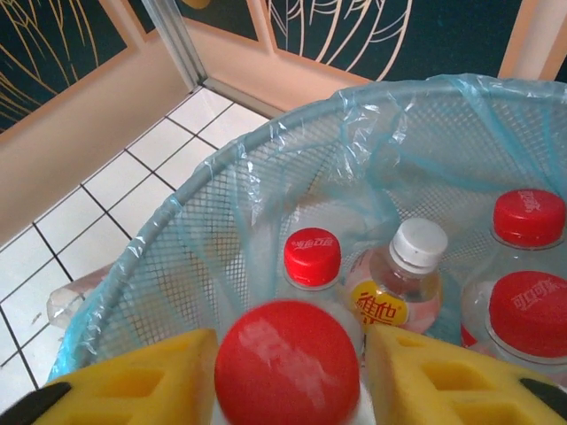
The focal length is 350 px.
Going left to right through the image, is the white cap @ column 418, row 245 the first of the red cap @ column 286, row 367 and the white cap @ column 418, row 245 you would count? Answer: no
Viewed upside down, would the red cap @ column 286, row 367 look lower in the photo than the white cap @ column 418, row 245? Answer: no
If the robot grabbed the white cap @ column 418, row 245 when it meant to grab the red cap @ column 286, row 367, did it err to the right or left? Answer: right
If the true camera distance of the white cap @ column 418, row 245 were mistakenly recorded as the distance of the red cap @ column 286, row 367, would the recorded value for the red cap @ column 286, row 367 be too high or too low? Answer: too high
